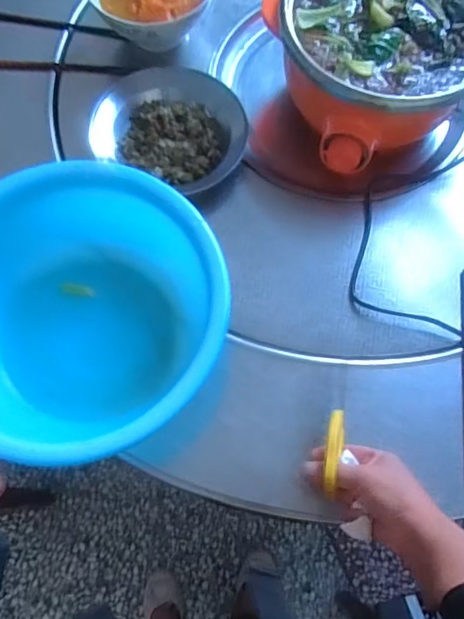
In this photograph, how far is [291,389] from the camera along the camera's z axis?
0.572 metres

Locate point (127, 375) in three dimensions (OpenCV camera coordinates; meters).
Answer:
(-0.117, 0.075, 0.572)

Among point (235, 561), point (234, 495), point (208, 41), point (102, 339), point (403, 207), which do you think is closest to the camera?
point (234, 495)

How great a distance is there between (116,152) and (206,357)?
0.323 meters

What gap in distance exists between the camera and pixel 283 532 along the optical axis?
3.873 ft

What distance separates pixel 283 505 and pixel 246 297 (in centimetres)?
23.6

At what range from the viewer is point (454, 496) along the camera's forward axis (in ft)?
1.731

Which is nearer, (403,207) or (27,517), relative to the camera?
(403,207)

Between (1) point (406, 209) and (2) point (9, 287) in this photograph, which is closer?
(2) point (9, 287)

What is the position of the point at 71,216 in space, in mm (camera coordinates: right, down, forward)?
(-176, -101, 572)

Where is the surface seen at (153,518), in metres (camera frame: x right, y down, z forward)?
(-0.185, 0.496, 1.188)

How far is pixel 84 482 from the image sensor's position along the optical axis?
1.219 m

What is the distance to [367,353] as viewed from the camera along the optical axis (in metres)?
0.576

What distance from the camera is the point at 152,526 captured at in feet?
3.882

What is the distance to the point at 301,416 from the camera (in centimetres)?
56.3

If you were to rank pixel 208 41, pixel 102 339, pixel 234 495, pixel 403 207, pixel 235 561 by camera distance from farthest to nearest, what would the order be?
pixel 235 561 > pixel 208 41 > pixel 403 207 > pixel 102 339 > pixel 234 495

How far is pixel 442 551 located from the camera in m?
0.373

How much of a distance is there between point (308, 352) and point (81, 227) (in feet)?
0.951

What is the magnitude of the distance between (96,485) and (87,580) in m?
0.210

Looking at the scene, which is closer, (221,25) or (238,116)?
(238,116)

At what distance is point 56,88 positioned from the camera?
71.6 cm

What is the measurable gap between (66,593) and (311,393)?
0.922 metres

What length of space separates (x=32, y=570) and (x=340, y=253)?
1.030 metres
